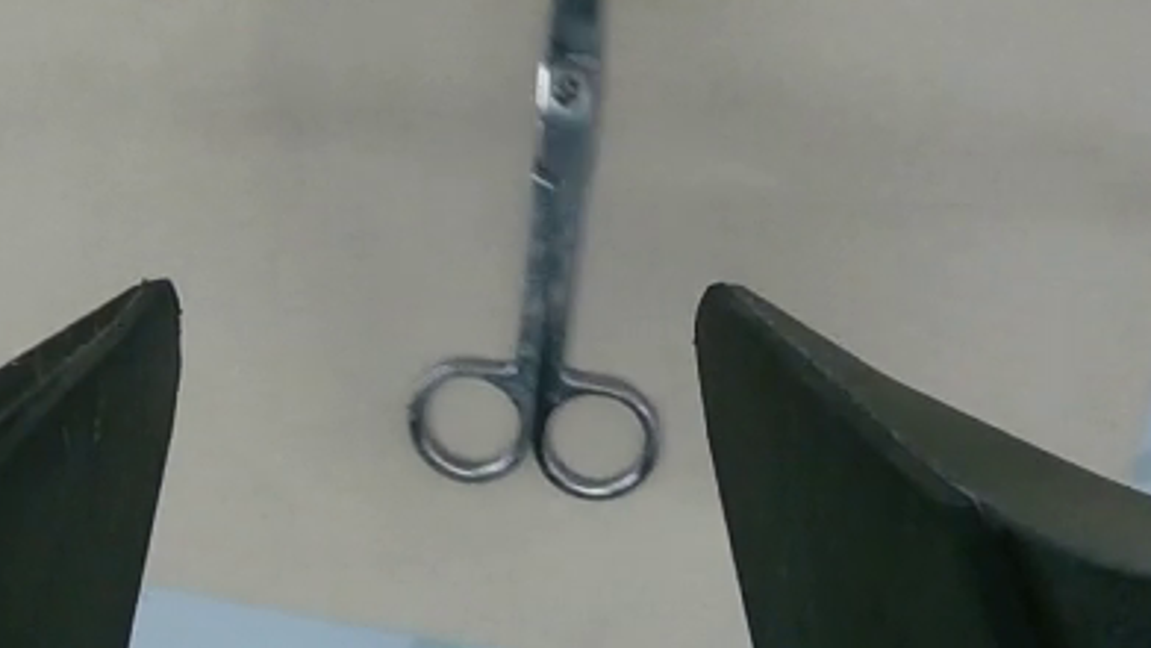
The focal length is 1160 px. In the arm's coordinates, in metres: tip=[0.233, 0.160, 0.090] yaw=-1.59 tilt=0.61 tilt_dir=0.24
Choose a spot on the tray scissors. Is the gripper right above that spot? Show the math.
Tray scissors: at (537, 384)
Going straight down, the gripper lands at: (512, 150)
Gap right in the image ~ 0.006 m
Gap up in the image ~ -0.051 m
Image right, in the arm's axes = (cos(yaw), sin(yaw)) = (cos(-1.59), sin(-1.59)) = (-0.019, -1.000)
Image up, in the arm's axes = (-sin(yaw), cos(yaw)) = (1.000, -0.019)
Move = gap right * image right + gap up * image up = 0.006 * (-0.019, -1.000) + (-0.051) * (1.000, -0.019) = (-0.051, -0.005) m
Target = tip + move = (0.233, 0.160) + (-0.051, -0.005) = (0.182, 0.155) m
Distance to move = sqrt((-0.051)**2 + (-0.005)**2) = 0.051 m
Lined up (within 0.02 m)? 0.051 >= 0.02, so no
